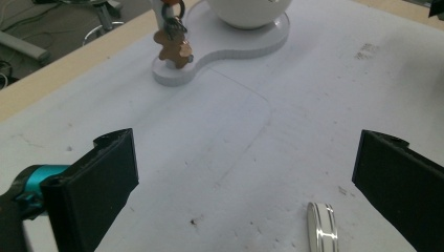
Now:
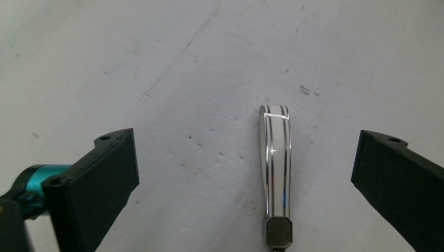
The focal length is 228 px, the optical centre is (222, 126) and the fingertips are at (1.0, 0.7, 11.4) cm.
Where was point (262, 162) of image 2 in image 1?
[312, 249]
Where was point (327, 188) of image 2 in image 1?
out of view
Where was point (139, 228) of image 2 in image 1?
out of view
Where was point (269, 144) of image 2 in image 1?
[319, 228]
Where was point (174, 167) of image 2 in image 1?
[239, 249]
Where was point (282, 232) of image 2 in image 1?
out of view
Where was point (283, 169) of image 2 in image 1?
out of view
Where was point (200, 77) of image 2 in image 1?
[258, 173]
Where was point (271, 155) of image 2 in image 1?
[321, 239]
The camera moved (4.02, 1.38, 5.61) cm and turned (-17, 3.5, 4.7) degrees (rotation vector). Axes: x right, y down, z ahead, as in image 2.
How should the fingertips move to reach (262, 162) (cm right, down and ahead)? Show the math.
Match in image 1: (312, 249)
Lens distortion: small
Corrected for the turn = (312, 249) rotated by (17, -3.5, -4.7) degrees = (294, 164)
Parallax in x = 294 - 262 = 32 px
Pixels from centre = 294 - 222 = 72 px
Depth = (focal length × move right - pixels from centre × move ahead) / parallax = (228 × 4.02 - 72 × 5.61) / 32 = (916.56 - 403.92) / 32 = 512.64 / 32 = 16.0 cm
Right of the camera = (x - centre x) × depth / focal length = (262 - 222) × 16.0 / 228 = 2.8 cm
Down from the camera = (y - centre y) × depth / focal length = (162 - 126) × 16.0 / 228 = 2.5 cm
From the fingertips = (right, down, depth) - fingertips = (2.8, 2.5, 16.0) - (1.0, 0.7, 11.4) = (1.8, 1.8, 4.6) cm
If I closed now, would that point be between the fingertips? no
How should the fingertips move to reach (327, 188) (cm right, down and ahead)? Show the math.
Match in image 1: out of view, so can't triangulate
Estimated depth ≈ 15.6 cm
Right of the camera = (x - centre x) × depth / focal length = (327 - 222) × 15.6 / 228 = 7.2 cm
Down from the camera = (y - centre y) × depth / focal length = (188 - 126) × 15.6 / 228 = 4.2 cm
From the fingertips = (right, down, depth) - fingertips = (7.2, 4.2, 15.6) - (1.0, 0.7, 11.4) = (6.2, 3.5, 4.2) cm
If I closed now, would that point be between the fingertips? no
